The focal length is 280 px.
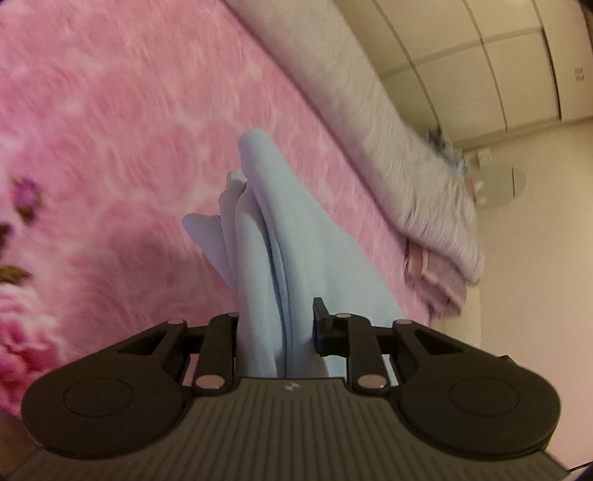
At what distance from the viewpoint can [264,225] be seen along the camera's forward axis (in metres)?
0.125

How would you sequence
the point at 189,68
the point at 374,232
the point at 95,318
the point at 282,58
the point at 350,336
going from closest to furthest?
the point at 350,336 → the point at 95,318 → the point at 189,68 → the point at 282,58 → the point at 374,232

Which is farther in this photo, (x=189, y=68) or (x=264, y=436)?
(x=189, y=68)

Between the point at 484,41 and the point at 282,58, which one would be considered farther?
the point at 484,41

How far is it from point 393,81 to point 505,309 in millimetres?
1712

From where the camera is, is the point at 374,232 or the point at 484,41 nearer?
the point at 374,232

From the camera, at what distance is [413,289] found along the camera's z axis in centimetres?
106.2

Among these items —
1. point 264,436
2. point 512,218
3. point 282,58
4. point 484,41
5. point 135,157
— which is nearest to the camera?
point 264,436

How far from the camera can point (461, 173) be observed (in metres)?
1.952

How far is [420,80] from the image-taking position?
159.0 centimetres

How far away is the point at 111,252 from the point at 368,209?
771mm

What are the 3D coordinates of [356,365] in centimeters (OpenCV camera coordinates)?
(1.8, 3.5, 6.9)

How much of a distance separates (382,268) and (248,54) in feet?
2.540

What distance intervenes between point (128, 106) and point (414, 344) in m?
0.389

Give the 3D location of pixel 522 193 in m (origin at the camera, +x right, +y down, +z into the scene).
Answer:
(1.786, -0.352, 1.566)

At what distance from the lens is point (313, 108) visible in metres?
0.704

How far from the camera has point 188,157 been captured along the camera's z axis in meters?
0.363

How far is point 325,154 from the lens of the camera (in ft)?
2.342

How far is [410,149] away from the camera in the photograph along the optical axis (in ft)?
3.957

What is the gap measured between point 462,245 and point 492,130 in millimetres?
1253

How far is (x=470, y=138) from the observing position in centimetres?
174.5

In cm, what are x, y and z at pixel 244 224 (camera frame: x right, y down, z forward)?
(-2.1, -0.7, 12.3)

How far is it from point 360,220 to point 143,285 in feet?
2.205
